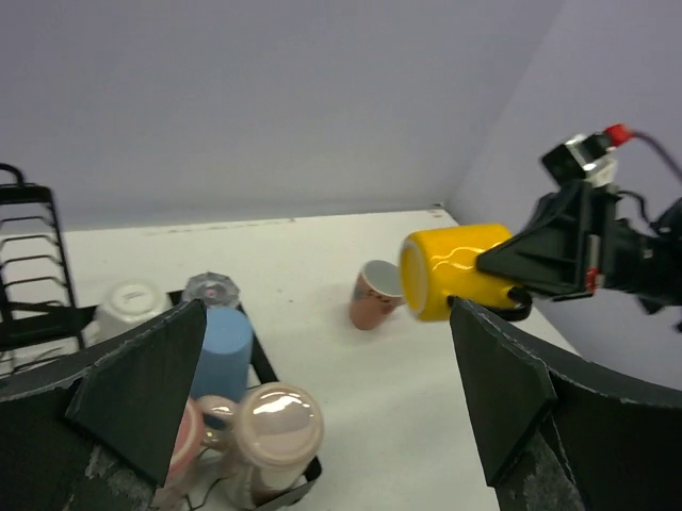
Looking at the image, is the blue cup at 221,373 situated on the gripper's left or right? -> Should be left.
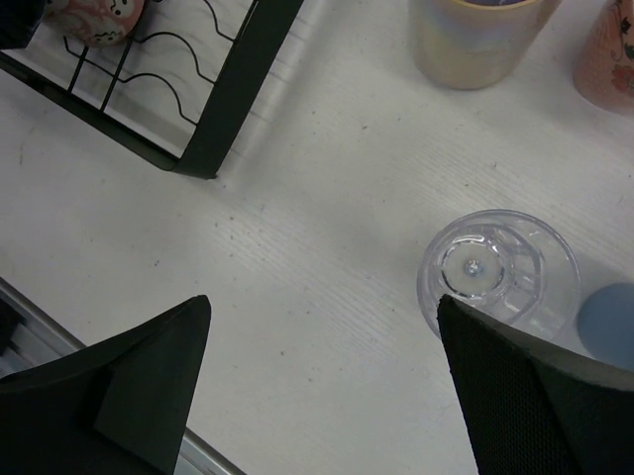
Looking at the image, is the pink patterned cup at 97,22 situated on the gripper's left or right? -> Should be left.
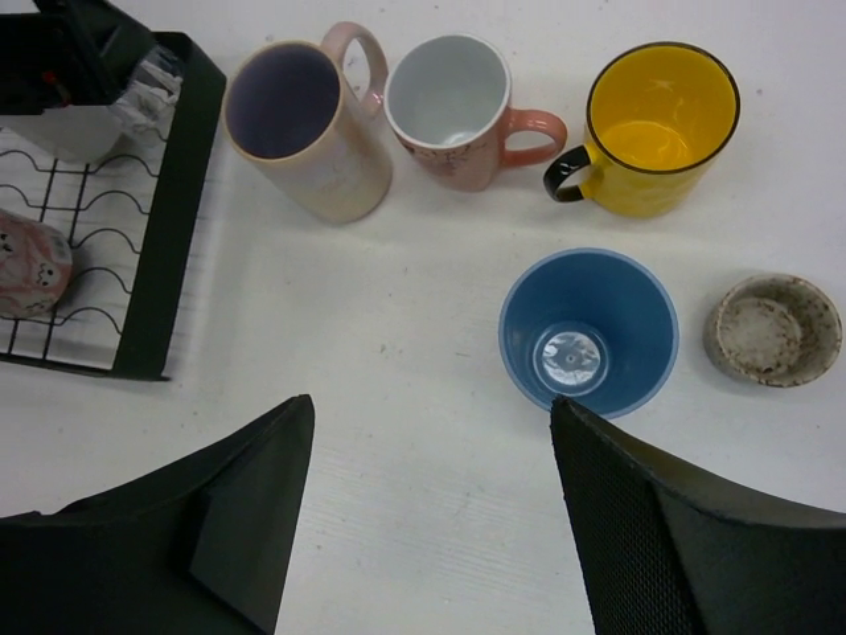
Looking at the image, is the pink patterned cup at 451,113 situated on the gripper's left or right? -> Should be right.
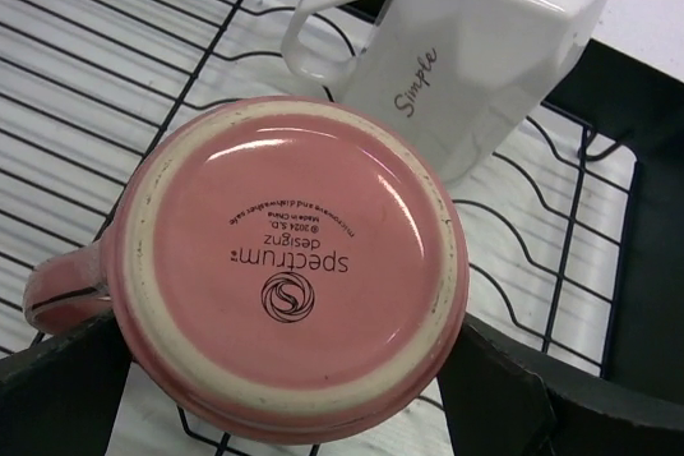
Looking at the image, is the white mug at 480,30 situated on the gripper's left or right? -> Should be right.
